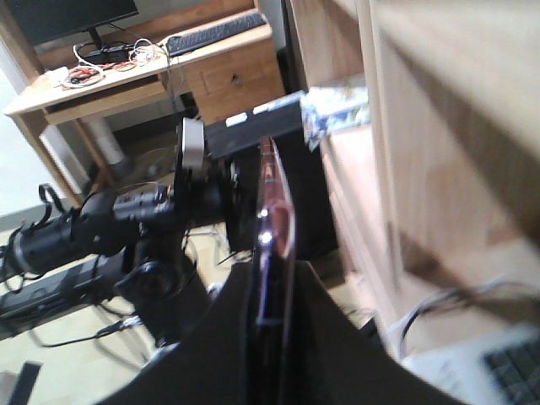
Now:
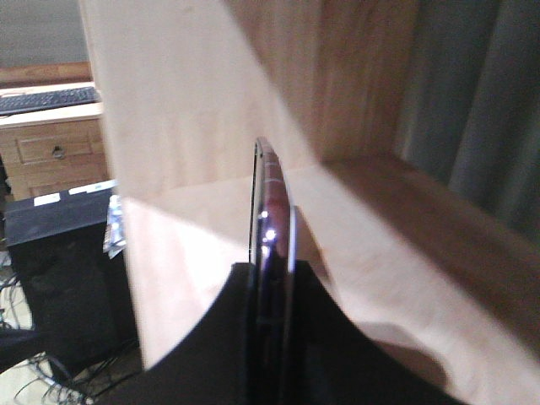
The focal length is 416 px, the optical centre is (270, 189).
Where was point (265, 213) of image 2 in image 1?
moved
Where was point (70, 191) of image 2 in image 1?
[254, 111]
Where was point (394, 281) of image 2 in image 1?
out of view
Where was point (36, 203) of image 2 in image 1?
[228, 124]
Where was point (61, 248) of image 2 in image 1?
[256, 158]
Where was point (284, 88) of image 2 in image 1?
out of view
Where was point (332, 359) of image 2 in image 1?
on the gripper
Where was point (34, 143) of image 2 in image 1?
[215, 74]
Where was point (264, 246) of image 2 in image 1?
moved
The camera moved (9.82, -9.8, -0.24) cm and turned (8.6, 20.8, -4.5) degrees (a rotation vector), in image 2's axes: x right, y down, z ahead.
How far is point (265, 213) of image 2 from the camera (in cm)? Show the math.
Match in image 1: it moved, so can't triangulate
Estimated depth ~ 10.0 cm
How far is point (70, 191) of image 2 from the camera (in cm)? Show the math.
Match in image 1: (254, 111)
Lens distortion: small
Corrected for the turn = (254, 111) rotated by (-8.6, -20.8, 4.5) degrees = (99, 164)
Shift in x = 99 - 70 = 29 px
Pixels from centre = 99 - 270 = -171 px
Depth = (focal length * move right - pixels from centre * move ahead) / shift = (416 * 9.82 - (-171) * (-0.24)) / 29 = (4085.12 - 41.04) / 29 = 4044.08 / 29 = 139.5 cm
